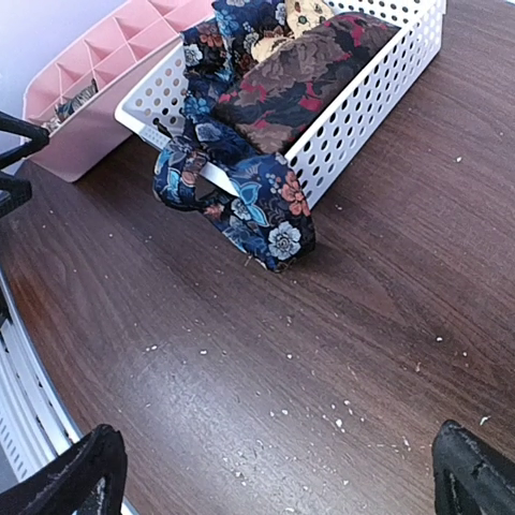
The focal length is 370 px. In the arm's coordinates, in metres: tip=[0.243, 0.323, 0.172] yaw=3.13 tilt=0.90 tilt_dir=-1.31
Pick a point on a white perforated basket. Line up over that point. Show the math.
White perforated basket: at (320, 156)
Where the gripper would land: (351, 426)
Offset right in the image ≈ 0.001 m
Offset up in the image ≈ 0.186 m
Image right, in the arm's axes = (cos(yaw), sin(yaw)) = (cos(3.13), sin(3.13)) = (-1.000, 0.012)
Image up, in the arm's axes = (-sin(yaw), cos(yaw)) = (-0.012, -1.000)
Move = offset right * image right + offset up * image up = 0.001 * (-1.000, 0.012) + 0.186 * (-0.012, -1.000) = (-0.003, -0.186) m
New position = tip + move = (0.243, 0.323) + (-0.003, -0.186) = (0.240, 0.137) m
Length of the move = sqrt((-0.003)^2 + (-0.186)^2) = 0.186 m
Lined up before moving (within 0.02 m)? 0.186 >= 0.02, so no
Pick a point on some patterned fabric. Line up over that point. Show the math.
Patterned fabric: at (248, 21)
Where the gripper would land: (351, 426)
Offset right in the image ≈ -0.047 m
Offset up in the image ≈ 0.358 m
Image right, in the arm's axes = (cos(yaw), sin(yaw)) = (cos(3.13), sin(3.13)) = (-1.000, 0.012)
Image up, in the arm's axes = (-sin(yaw), cos(yaw)) = (-0.012, -1.000)
Move = offset right * image right + offset up * image up = -0.047 * (-1.000, 0.012) + 0.358 * (-0.012, -1.000) = (0.043, -0.359) m
New position = tip + move = (0.243, 0.323) + (0.043, -0.359) = (0.286, -0.036) m
Length of the move = sqrt(0.043^2 + (-0.359)^2) = 0.362 m
Lined up before moving (within 0.02 m)? 0.362 >= 0.02, so no
